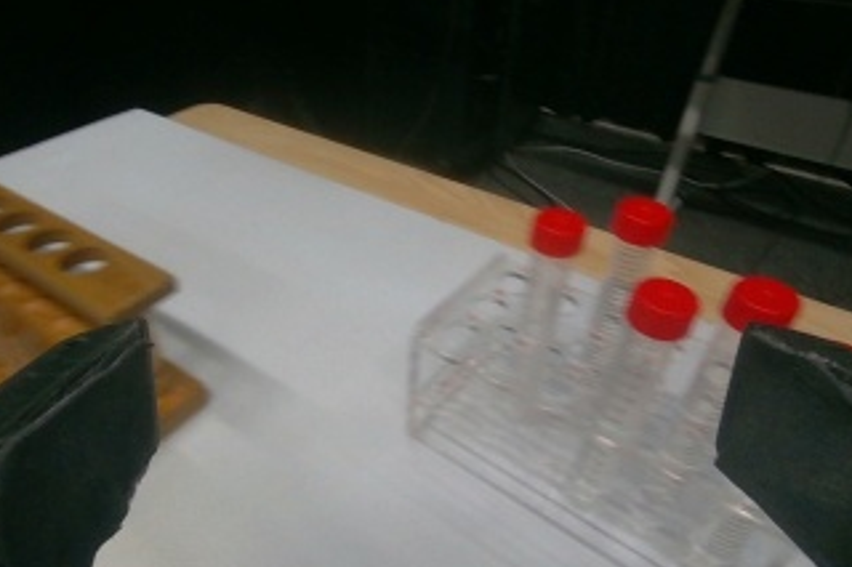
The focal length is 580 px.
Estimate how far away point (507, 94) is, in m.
1.671
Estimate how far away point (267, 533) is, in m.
0.258
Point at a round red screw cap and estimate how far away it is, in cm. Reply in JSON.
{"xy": [560, 222], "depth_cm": 21.8}
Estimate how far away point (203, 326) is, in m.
0.367
